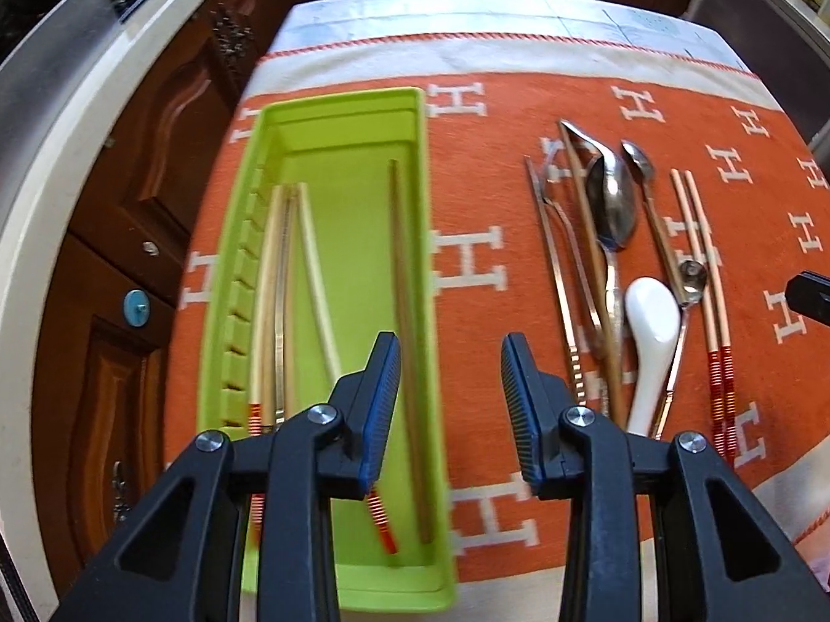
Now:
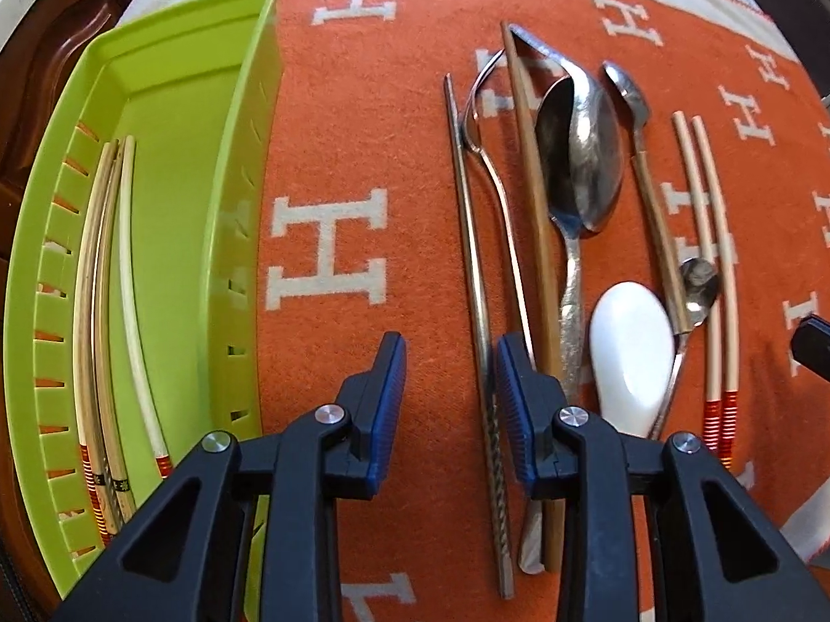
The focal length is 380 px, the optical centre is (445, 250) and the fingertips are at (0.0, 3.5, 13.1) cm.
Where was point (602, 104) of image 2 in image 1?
[623, 171]
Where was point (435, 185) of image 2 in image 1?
[528, 223]
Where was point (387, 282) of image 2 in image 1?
[506, 278]
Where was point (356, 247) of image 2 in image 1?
[485, 259]
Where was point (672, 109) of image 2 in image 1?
[670, 168]
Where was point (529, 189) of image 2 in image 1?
[584, 225]
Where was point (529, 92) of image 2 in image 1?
[578, 165]
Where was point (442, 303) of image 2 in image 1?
[539, 289]
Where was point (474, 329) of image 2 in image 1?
[559, 304]
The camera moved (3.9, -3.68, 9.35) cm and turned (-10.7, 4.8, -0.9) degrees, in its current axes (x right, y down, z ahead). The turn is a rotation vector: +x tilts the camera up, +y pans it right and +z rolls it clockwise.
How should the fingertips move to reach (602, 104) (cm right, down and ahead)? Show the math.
Match in image 1: (623, 171)
Lens distortion: too large to triangulate
Depth by eye: about 14.1 cm
Right of the camera: about 6.6 cm
Down from the camera: about -6.1 cm
Offset = (right, down, depth) - fingertips = (6.6, -6.1, 14.1) - (0.0, 3.5, 13.1) = (6.6, -9.6, 1.0) cm
If I closed now, would that point be between the fingertips? no
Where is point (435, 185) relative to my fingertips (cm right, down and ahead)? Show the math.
Match in image 1: (528, 223)
Lens distortion: small
With the camera's turn undone = (528, 223) rotated by (10.7, -4.8, 0.9) degrees = (498, 152)
Parallax in x = 498 - 435 = 63 px
Pixels from centre = 498 - 445 = 53 px
Depth = (focal length * move right - pixels from centre * move ahead) / parallax = (380 * 3.9 - 53 * 9.35) / 63 = (1482 - 495.55) / 63 = 986.45 / 63 = 15.7 cm
Right of the camera = (x - centre x) * depth / focal length = (435 - 445) * 15.7 / 380 = -0.4 cm
Down from the camera = (y - centre y) * depth / focal length = (185 - 250) * 15.7 / 380 = -2.7 cm
Offset = (right, down, depth) - fingertips = (-0.4, -2.7, 15.7) - (0.0, 3.5, 13.1) = (-0.4, -6.2, 2.6) cm
If I closed now, would that point be between the fingertips? no
